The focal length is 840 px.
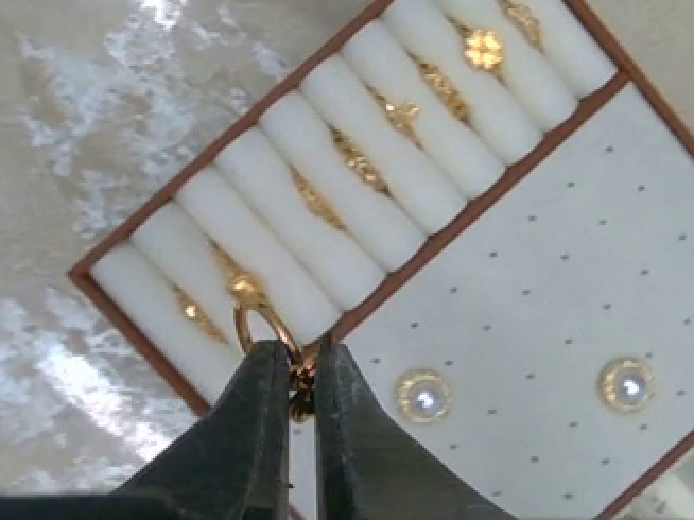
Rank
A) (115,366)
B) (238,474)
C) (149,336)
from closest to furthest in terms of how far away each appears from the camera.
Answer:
(238,474) < (149,336) < (115,366)

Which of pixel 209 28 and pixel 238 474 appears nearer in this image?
pixel 238 474

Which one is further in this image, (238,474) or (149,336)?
(149,336)

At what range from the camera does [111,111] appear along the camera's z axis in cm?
24.1

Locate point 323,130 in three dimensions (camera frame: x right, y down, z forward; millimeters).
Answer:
(-7, -35, 227)

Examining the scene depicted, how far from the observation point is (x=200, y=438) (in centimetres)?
9.6

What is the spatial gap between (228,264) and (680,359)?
13.0 centimetres

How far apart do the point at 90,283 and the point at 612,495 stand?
158mm

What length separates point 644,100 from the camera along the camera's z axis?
0.767 feet

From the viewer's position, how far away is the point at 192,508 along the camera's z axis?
0.243ft

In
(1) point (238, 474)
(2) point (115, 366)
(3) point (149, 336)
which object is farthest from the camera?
(2) point (115, 366)

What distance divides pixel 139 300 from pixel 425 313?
3.08 inches

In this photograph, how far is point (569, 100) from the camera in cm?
23.3

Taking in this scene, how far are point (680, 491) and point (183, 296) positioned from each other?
154 mm

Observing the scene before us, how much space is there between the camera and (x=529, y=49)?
23.0 centimetres

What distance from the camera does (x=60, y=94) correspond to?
0.785 ft

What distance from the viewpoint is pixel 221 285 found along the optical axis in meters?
0.226

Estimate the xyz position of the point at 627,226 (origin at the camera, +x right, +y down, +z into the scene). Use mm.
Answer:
(78, -9, 235)

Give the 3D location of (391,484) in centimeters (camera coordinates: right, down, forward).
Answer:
(0.4, 2.2, 8.3)

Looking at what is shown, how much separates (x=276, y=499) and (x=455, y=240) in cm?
15.7

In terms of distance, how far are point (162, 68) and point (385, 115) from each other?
68 millimetres

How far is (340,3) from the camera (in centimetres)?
24.6
